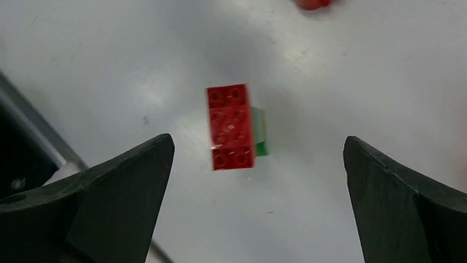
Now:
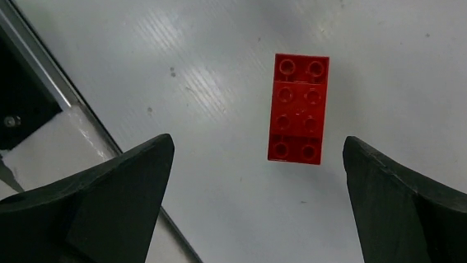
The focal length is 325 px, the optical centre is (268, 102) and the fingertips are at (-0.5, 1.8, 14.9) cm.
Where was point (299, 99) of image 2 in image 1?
[228, 119]
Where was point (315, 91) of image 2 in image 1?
[239, 110]
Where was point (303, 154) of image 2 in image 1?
[237, 161]
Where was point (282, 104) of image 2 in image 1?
[216, 125]
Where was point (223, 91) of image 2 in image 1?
[188, 128]
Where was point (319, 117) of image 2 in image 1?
[245, 130]
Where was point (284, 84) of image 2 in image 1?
[215, 110]
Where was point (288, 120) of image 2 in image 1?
[222, 137]
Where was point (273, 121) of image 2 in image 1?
[212, 140]
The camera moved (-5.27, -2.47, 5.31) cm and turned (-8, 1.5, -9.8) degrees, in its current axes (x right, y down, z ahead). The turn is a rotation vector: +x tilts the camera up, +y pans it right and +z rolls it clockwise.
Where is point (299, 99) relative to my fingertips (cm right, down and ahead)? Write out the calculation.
In image 1: (228, 119)
Lens distortion: small
With the camera's turn undone = (228, 119) rotated by (8, -1.5, 9.8) degrees = (221, 66)
Shift in x = 221 - 299 = -78 px
Pixels from centre = 221 - 268 = -47 px
Depth = (focal length × move right - pixels from centre × move ahead) / shift = (325 × (-5.27) - (-47) × 5.31) / (-78) = (-1712.75 - (-249.57)) / (-78) = -1463.18 / (-78) = 18.8 cm
Right of the camera = (x - centre x) × depth / focal length = (299 - 268) × 18.8 / 325 = 1.8 cm
Down from the camera = (y - centre y) × depth / focal length = (99 - 102) × 18.8 / 325 = -0.2 cm
From the fingertips = (right, down, depth) - fingertips = (1.8, -0.2, 18.8) - (-0.5, 1.8, 14.9) = (2.3, -2.0, 3.9) cm
Between the fingers? no
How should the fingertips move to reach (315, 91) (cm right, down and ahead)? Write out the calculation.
In image 1: (239, 110)
Lens distortion: small
With the camera's turn undone = (239, 110) rotated by (8, -1.5, 9.8) degrees = (233, 59)
Shift in x = 233 - 315 = -82 px
Pixels from centre = 233 - 268 = -35 px
Depth = (focal length × move right - pixels from centre × move ahead) / shift = (325 × (-5.27) - (-35) × 5.31) / (-82) = (-1712.75 - (-185.85)) / (-82) = -1526.9 / (-82) = 18.6 cm
Right of the camera = (x - centre x) × depth / focal length = (315 - 268) × 18.6 / 325 = 2.7 cm
Down from the camera = (y - centre y) × depth / focal length = (91 - 102) × 18.6 / 325 = -0.6 cm
From the fingertips = (right, down, depth) - fingertips = (2.7, -0.6, 18.6) - (-0.5, 1.8, 14.9) = (3.2, -2.4, 3.7) cm
Between the fingers? no
